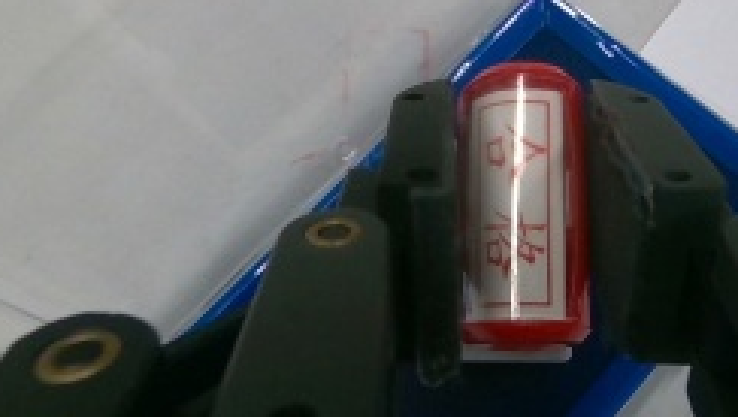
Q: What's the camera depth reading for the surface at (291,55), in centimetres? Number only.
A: 19.3
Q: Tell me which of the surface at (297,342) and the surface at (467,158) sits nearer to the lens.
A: surface at (297,342)
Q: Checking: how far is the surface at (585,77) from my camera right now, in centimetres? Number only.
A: 15.9
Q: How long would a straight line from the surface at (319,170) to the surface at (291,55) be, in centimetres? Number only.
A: 3.6
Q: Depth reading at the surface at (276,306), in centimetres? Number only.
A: 7.0
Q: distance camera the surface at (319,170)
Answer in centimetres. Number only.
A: 18.1
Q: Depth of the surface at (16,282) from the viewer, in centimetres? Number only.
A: 18.8
